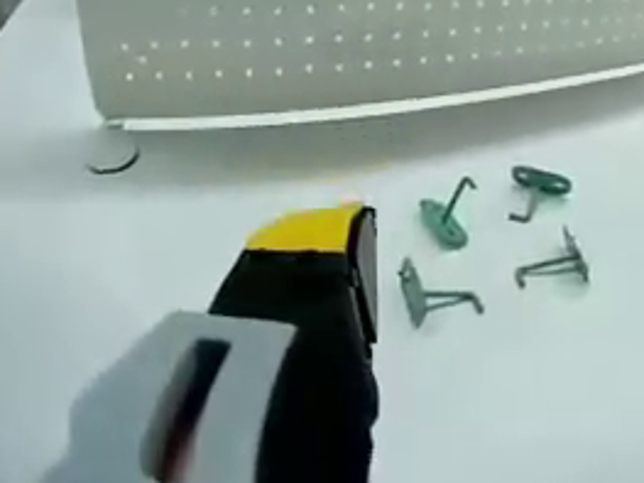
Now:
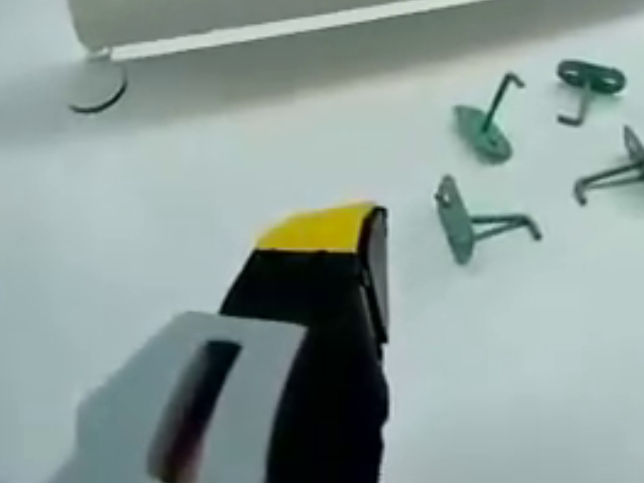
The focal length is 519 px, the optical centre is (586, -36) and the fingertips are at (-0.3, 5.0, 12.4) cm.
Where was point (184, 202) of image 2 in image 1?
[189, 256]
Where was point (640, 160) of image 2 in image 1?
[574, 254]
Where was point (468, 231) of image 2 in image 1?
[423, 303]
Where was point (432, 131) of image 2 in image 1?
[399, 218]
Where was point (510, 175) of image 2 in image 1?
[462, 259]
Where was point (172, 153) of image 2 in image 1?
[178, 213]
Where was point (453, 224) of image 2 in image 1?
[411, 295]
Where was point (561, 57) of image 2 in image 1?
[515, 162]
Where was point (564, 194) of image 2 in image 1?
[507, 278]
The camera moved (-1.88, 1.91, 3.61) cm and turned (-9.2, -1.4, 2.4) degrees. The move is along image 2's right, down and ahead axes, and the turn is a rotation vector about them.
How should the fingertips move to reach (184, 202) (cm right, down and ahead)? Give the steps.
In image 1: (189, 256)
Lens distortion: too large to triangulate
Depth ≈ 17.6 cm
Right of the camera ≈ -19.6 cm
Down from the camera ≈ 11.6 cm
From the fingertips = (right, down, depth) - fingertips = (-19.6, 11.6, 17.6) - (-0.3, 5.0, 12.4) = (-19.3, 6.6, 5.2) cm
Would the fingertips close on that exact spot? no
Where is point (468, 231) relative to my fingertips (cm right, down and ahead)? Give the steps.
In image 1: (423, 303)
Lens distortion: too large to triangulate
Depth ≈ 19.6 cm
Right of the camera ≈ -5.0 cm
Down from the camera ≈ 11.3 cm
From the fingertips = (right, down, depth) - fingertips = (-5.0, 11.3, 19.6) - (-0.3, 5.0, 12.4) = (-4.7, 6.3, 7.2) cm
Would the fingertips close on that exact spot? no
